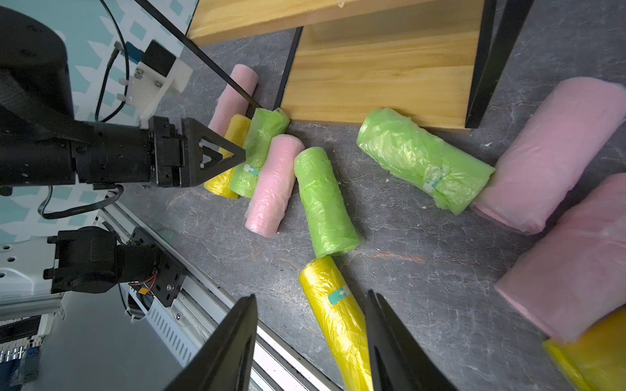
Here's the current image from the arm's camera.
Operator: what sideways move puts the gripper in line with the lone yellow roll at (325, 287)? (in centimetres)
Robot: 1.8 cm right
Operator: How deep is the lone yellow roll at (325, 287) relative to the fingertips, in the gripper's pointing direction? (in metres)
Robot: 0.112 m
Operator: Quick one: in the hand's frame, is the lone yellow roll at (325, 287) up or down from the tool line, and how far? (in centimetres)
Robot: 11.5 cm down
